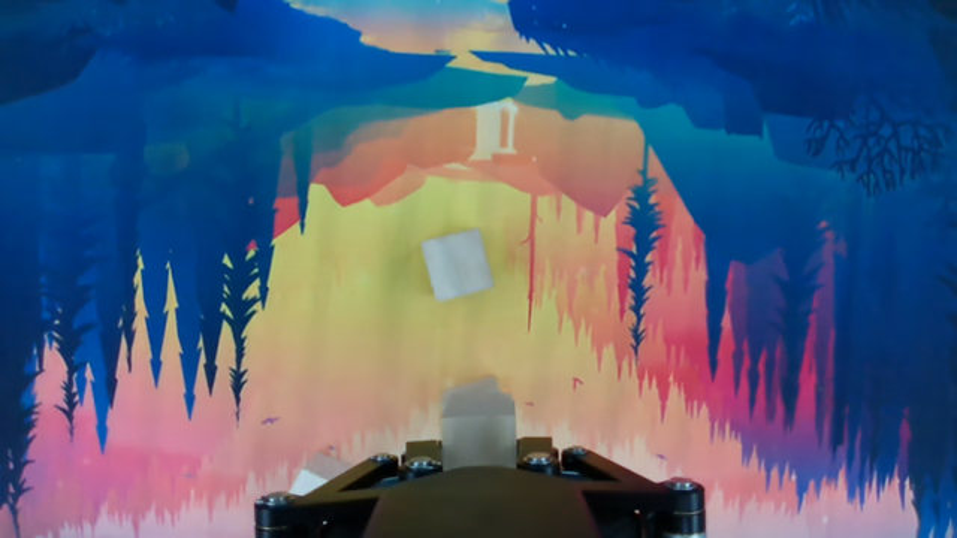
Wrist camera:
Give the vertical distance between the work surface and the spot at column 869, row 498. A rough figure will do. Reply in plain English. Its height is 0 in.
